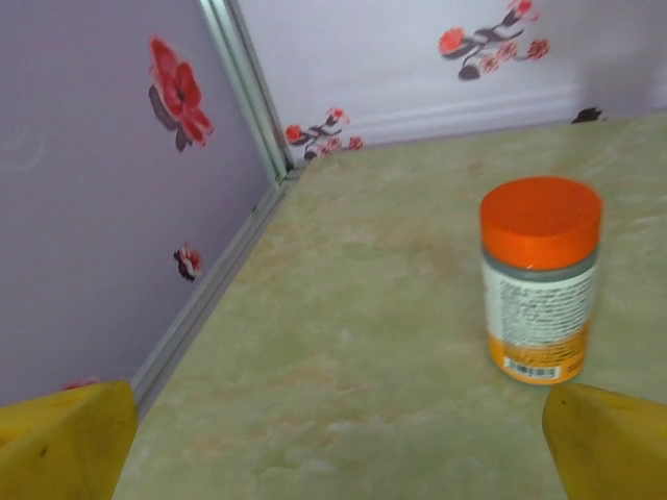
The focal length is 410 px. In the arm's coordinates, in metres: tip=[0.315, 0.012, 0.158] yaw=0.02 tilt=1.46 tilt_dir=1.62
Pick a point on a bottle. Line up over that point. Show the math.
Bottle: pixel (540, 221)
Going straight down, the gripper lands: below the picture
Offset right in the picture ≈ 0.082 m
Offset up in the picture ≈ 0.093 m
Picture right, in the arm's axes = (cos(yaw), sin(yaw)) = (cos(0.02), sin(0.02)) = (1.000, 0.020)
Picture up, in the arm's axes = (-sin(yaw), cos(yaw)) = (-0.020, 1.000)
Move = offset right × picture right + offset up × picture up = 0.082 × (1.000, 0.020) + 0.093 × (-0.020, 1.000) = (0.080, 0.095) m
Target = tip + move = (0.315, 0.012) + (0.080, 0.095) = (0.395, 0.107) m
Length of the move = √(0.080² + 0.095²) = 0.124 m
Lined up before moving (within 0.02 m)? 0.124 ≥ 0.02, so no
